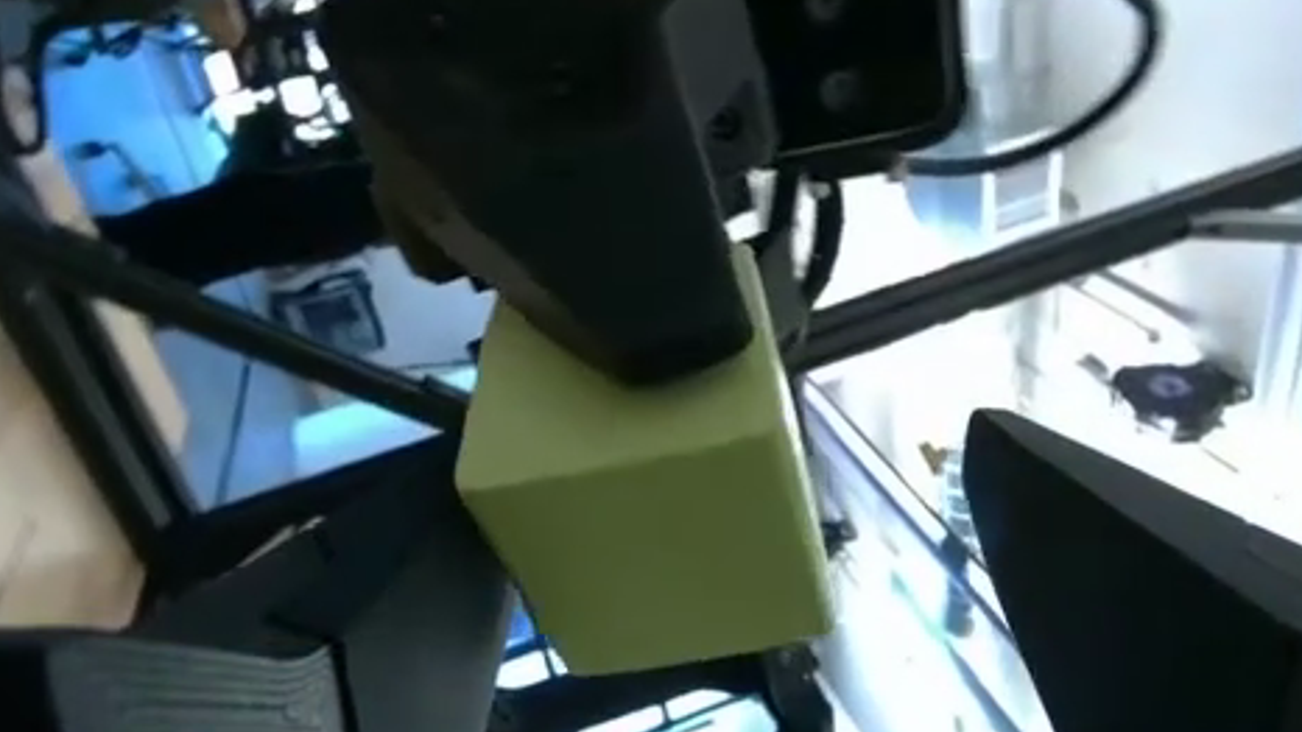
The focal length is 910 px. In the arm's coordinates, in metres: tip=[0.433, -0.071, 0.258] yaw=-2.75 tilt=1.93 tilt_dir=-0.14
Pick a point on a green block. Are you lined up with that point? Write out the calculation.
Green block: at (635, 493)
Going straight down, the gripper lands: left of the image
Gap right in the image ≈ 0.008 m
Gap up in the image ≈ -0.017 m
Image right, in the arm's axes = (cos(yaw), sin(yaw)) = (cos(-2.75), sin(-2.75)) = (-0.924, -0.382)
Image up, in the arm's axes = (-sin(yaw), cos(yaw)) = (0.382, -0.924)
Move = gap right * image right + gap up * image up = 0.008 * (-0.924, -0.382) + (-0.017) * (0.382, -0.924) = (-0.014, 0.013) m
Goal = tip + move = (0.433, -0.071) + (-0.014, 0.013) = (0.419, -0.058) m
Distance to move = sqrt((-0.014)^2 + 0.013^2) = 0.019 m
Lined up (within 0.02 m)? 0.019 < 0.02, so yes
